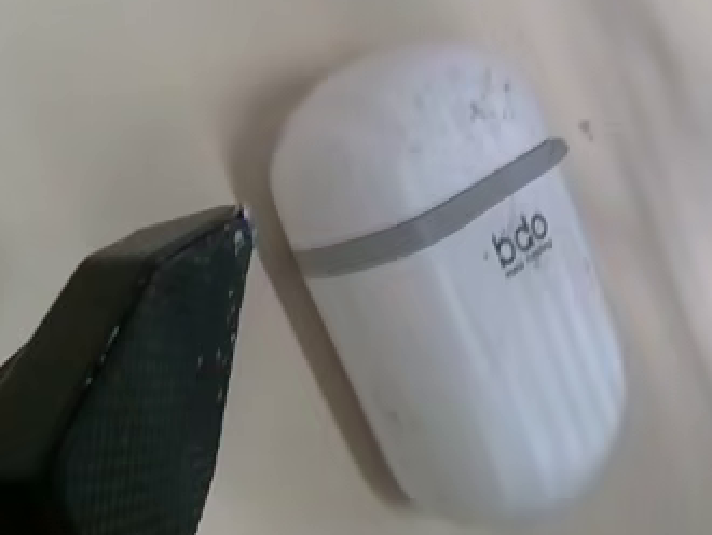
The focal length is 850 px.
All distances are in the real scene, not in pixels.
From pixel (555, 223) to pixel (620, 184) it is 12 centimeters.
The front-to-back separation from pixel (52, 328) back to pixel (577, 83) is 20 centimeters.
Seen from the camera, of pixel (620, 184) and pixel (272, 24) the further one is pixel (620, 184).
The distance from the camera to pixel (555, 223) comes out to 18 centimeters.
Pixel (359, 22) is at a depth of 22 centimeters.
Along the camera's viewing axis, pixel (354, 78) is 18 centimeters out.
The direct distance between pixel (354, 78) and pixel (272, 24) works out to 3 centimeters.
